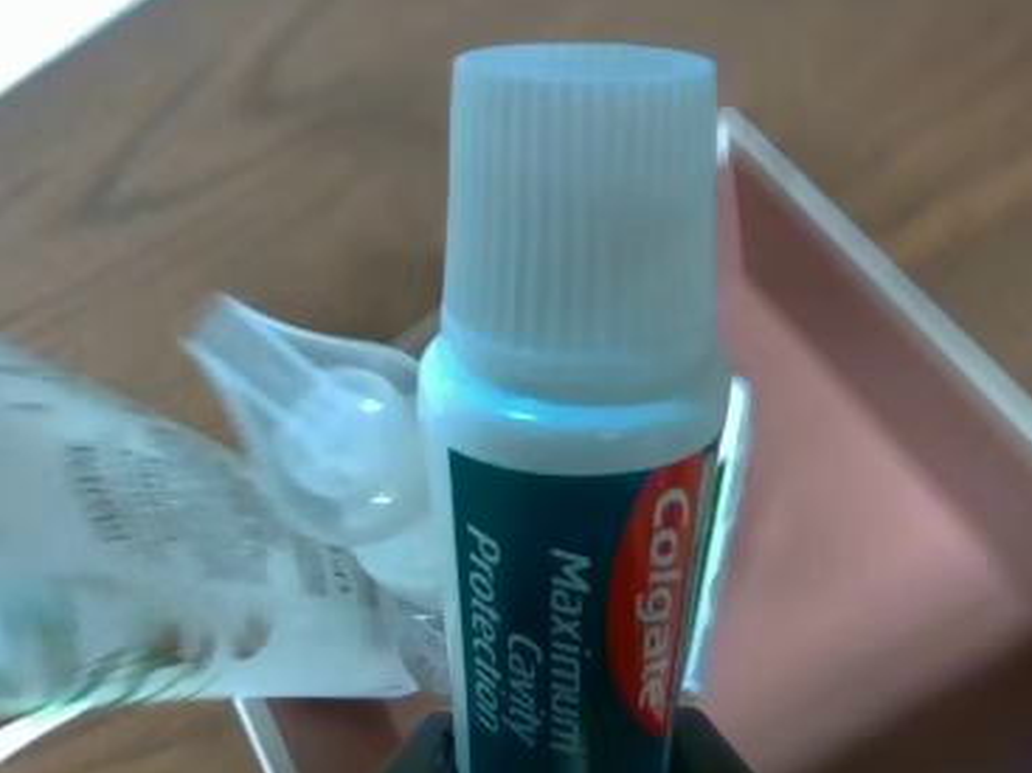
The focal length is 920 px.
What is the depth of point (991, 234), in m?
0.309
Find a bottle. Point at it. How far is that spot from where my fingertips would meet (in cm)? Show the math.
Where the fingertips would meet: at (537, 758), depth ≈ 9.5 cm
Bottle: at (572, 366), depth ≈ 6.0 cm
Ahead = object depth − fingertip depth = 6.0 − 9.5 = -3.5 cm
Right of the fingertips ≈ 0.3 cm
Down from the fingertips ≈ -3.8 cm
Total distance = √(ahead² + right² + down²) = √((-3.5)² + 0.3² + (-3.8)²) = 5.2 cm
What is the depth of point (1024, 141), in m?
0.317
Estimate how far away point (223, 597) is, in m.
0.166
